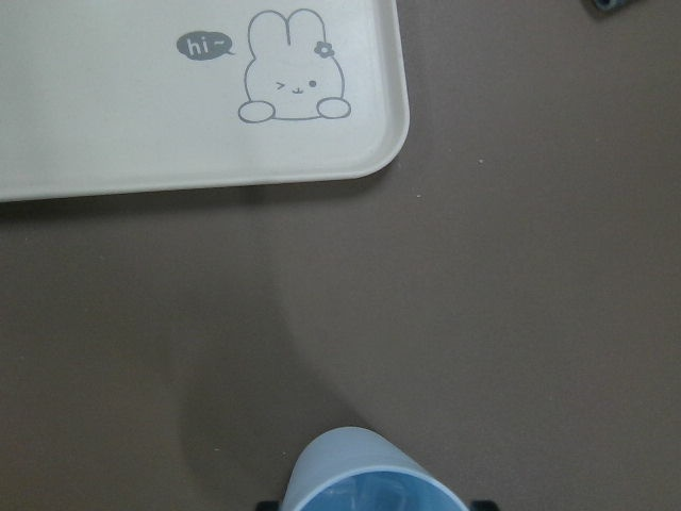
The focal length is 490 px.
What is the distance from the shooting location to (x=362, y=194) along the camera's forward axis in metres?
0.27

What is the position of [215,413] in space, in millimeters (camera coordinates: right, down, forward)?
(-62, 76, 244)

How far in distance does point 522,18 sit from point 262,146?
174 mm

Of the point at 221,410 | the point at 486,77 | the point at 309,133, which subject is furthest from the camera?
the point at 486,77

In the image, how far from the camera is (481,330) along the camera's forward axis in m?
0.27

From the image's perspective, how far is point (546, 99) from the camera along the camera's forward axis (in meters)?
0.29

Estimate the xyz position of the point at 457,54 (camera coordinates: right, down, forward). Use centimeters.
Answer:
(6.6, -11.7, 28.3)

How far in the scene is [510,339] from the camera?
270mm

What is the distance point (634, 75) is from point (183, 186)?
27.3 centimetres

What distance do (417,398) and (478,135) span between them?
149 mm

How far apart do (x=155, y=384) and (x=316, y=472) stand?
0.09m

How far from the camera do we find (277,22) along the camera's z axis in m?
0.27

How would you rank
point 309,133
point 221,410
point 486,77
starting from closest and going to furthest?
point 221,410 → point 309,133 → point 486,77

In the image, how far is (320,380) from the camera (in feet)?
0.83

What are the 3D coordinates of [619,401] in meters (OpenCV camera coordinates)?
(0.155, 0.080, 0.275)

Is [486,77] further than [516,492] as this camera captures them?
Yes

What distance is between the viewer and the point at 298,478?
21.1cm

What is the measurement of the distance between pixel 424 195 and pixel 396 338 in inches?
3.11

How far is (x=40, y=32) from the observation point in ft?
0.82

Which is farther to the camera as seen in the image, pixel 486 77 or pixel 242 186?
pixel 486 77

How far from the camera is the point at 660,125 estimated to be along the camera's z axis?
0.979ft

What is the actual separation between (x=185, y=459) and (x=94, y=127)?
0.560 ft
